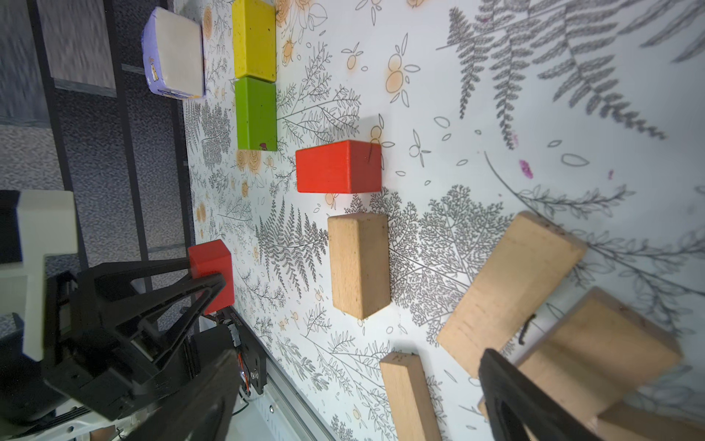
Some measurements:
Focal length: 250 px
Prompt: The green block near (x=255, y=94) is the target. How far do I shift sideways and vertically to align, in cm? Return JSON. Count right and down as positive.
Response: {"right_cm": -9.8, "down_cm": -8.5}

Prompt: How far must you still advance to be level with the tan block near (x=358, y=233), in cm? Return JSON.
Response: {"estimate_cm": 6.6}

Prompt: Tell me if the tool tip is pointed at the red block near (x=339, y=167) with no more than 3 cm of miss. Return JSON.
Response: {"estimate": false}

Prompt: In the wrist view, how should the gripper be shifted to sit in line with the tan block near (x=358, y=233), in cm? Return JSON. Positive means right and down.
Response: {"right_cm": 0.0, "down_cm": -1.7}

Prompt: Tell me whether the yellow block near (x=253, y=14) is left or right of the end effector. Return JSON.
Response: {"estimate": "left"}

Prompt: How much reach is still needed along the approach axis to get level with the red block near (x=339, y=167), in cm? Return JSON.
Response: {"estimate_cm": 8.5}

